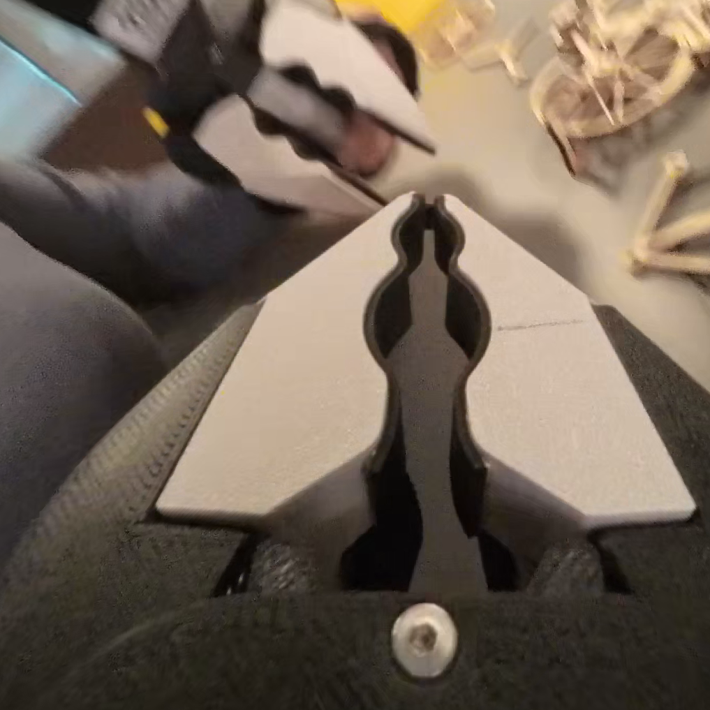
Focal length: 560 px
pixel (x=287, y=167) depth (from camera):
7.4 inches
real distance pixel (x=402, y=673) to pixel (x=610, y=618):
0.8 inches
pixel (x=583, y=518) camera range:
2.6 inches
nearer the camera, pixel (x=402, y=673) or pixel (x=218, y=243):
Pixel (x=402, y=673)
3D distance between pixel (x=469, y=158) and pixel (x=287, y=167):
5.0 inches
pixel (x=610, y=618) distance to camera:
2.1 inches
